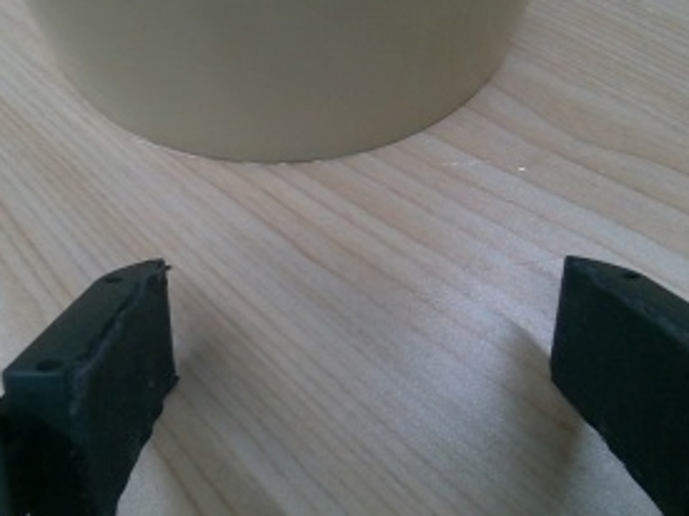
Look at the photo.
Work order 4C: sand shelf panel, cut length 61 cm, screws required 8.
Prompt: Give me the range from the camera to the spot at pixel 141,159.
Response: Close to 0.126 m.

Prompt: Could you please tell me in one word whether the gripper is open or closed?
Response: Open

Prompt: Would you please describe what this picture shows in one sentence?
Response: The dark fingers of a gripper are held over a pale wood-grain surface, with the lower part of a rounded, beige object behind them.

Prompt: Please report the distance between the lens and the cream container at 279,36.
Response: Approximately 0.096 m.

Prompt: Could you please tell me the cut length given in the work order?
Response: 61 cm

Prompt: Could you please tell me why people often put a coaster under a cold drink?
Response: A coaster keeps moisture from the glass from marking the table.

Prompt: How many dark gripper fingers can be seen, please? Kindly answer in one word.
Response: Two

